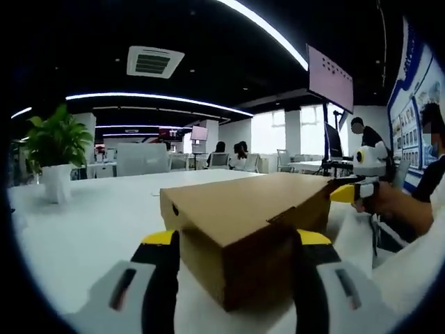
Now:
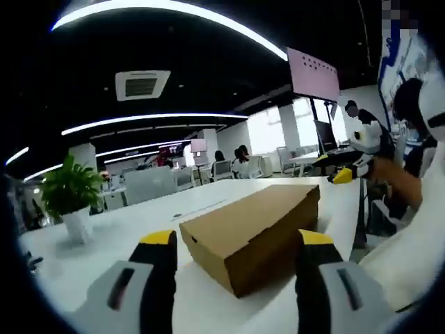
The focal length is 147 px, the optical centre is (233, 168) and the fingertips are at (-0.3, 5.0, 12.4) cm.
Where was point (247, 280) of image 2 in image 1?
[246, 289]
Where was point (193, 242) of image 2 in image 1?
[173, 214]
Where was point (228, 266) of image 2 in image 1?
[224, 264]
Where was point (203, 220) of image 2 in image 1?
[192, 192]
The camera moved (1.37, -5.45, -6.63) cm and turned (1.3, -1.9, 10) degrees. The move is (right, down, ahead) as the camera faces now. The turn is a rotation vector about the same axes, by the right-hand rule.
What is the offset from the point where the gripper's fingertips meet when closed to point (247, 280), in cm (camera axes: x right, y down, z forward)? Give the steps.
Match in image 1: (246, 289)
Lens distortion: too large to triangulate
Depth by eye: about 16.2 cm
Right of the camera: about 2.0 cm
Down from the camera: about 15.8 cm
Offset = (right, down, depth) - fingertips = (2.0, 15.8, 16.2) - (-0.3, 5.0, 12.4) = (2.3, 10.8, 3.8) cm
Between the fingers? no
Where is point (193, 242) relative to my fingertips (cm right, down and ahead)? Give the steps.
Match in image 1: (173, 214)
Lens distortion: too large to triangulate
Depth by eye: about 21.2 cm
Right of the camera: about -6.5 cm
Down from the camera: about 12.0 cm
Offset = (right, down, depth) - fingertips = (-6.5, 12.0, 21.2) - (-0.3, 5.0, 12.4) = (-6.2, 7.0, 8.8) cm
Between the fingers? no
